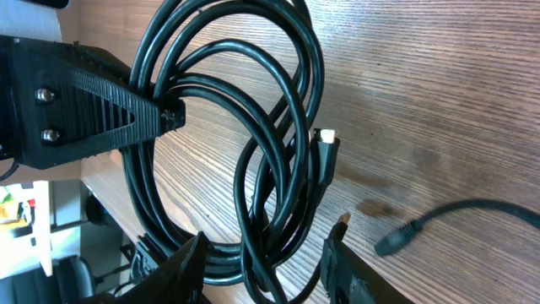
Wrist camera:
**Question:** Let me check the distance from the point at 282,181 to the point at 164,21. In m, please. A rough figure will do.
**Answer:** Approx. 0.09m.

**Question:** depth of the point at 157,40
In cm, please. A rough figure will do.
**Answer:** Approx. 13cm.

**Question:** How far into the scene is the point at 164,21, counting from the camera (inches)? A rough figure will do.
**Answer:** Approx. 5in.

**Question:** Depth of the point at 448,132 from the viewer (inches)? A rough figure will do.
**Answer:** Approx. 8in.

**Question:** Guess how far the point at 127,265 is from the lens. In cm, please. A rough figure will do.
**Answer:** Approx. 252cm.

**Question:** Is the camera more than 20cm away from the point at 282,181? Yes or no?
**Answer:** No.

